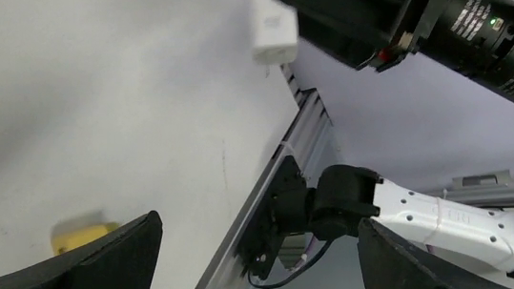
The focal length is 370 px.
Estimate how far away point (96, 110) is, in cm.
33.4
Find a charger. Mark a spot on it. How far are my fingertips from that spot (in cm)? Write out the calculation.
Where the fingertips would meet: pixel (258, 224), depth ≈ 14.9 cm
Charger: pixel (273, 19), depth ≈ 23.2 cm
Forward = object depth - fingertip depth = 23.2 - 14.9 = 8.3 cm
Right of the fingertips ≈ 0.6 cm
Down from the fingertips ≈ -11.7 cm
Distance = √(forward² + right² + down²) = √(8.3² + 0.6² + (-11.7)²) = 14.4 cm
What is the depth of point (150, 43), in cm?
39.6
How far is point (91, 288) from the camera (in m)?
0.10
